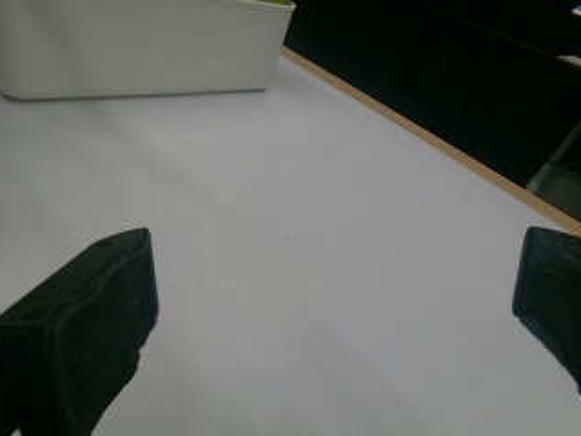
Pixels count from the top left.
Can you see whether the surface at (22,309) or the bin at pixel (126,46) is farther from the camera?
bin at pixel (126,46)
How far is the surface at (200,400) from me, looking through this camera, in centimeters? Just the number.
16.5
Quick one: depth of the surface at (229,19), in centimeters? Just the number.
36.4
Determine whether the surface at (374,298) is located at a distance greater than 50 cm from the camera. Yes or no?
No
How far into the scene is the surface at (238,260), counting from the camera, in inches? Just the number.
9.2
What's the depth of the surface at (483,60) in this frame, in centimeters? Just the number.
156.1
